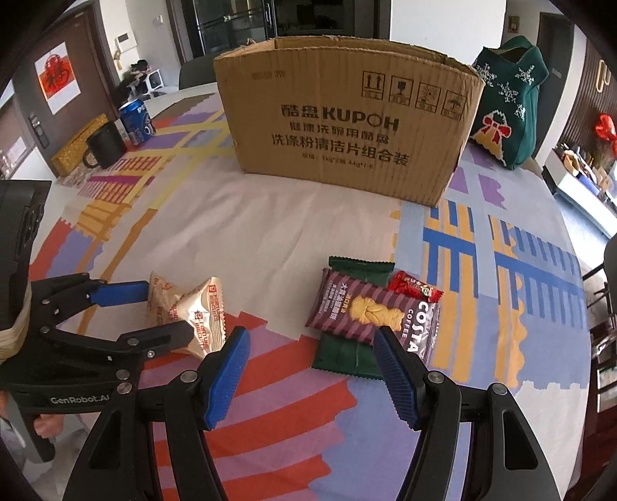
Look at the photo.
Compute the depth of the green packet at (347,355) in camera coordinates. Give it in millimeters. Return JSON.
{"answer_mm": 152}
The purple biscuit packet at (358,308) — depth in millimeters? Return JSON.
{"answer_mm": 157}
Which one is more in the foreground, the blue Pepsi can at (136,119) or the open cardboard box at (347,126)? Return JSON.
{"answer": "open cardboard box"}
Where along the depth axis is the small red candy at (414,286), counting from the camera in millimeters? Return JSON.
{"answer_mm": 165}
